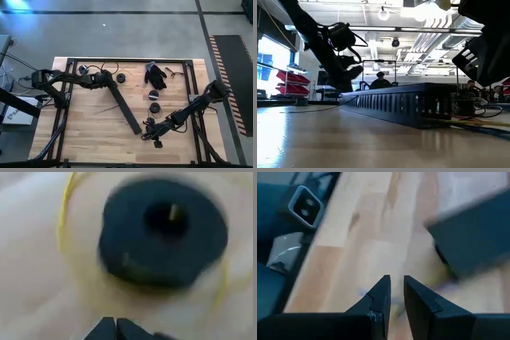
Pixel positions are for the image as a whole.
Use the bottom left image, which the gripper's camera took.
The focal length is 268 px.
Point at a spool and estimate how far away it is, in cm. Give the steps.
Pixel: (163, 232)
Opposite edges: (103, 226), (228, 239)
Apparent size = √((228 - 103)² + (239 - 226)²) = 126 px
Physical size ≈ 6.7 cm
Distance = focal length × physical size / apparent size = 268 × 6.7 / 126 = 14.3 cm
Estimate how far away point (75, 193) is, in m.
0.192
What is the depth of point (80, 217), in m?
0.184
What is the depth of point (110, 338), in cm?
8.4
